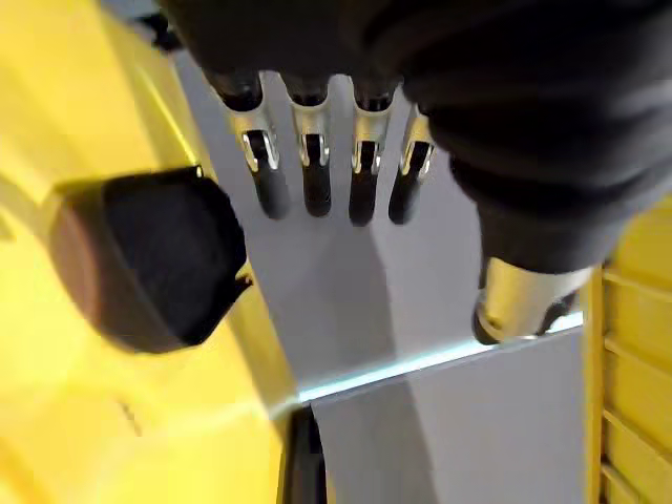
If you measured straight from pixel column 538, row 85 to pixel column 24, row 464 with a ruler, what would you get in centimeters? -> approximately 23.4 cm
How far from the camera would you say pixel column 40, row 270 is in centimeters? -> approximately 17.8 cm
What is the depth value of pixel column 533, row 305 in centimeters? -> approximately 7.8 cm
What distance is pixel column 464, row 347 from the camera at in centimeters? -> approximately 97.7 cm
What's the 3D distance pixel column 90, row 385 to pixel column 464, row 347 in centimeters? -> approximately 94.7 cm
